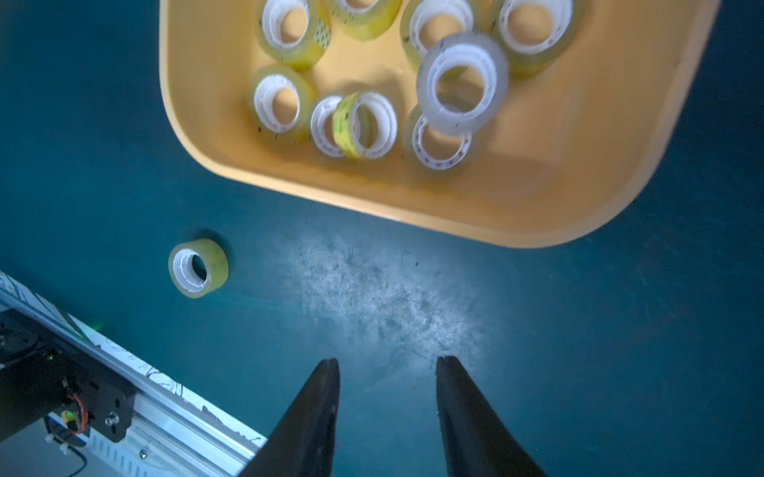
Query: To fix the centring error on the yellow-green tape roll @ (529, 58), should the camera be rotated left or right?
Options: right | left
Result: right
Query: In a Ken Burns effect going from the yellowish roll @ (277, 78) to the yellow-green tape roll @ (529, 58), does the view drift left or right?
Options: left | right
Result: right
